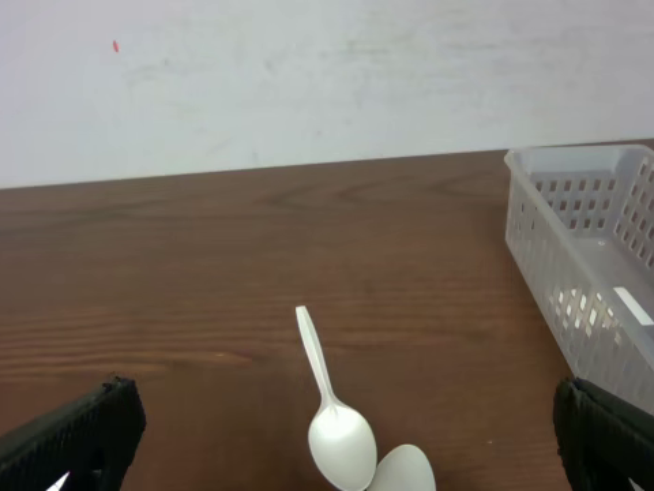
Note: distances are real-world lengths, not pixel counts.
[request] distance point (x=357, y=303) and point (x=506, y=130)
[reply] 382 millimetres
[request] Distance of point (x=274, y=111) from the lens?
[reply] 569 millimetres
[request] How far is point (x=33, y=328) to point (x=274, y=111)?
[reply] 358 millimetres
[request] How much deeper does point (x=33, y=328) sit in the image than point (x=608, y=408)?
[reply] 292 millimetres
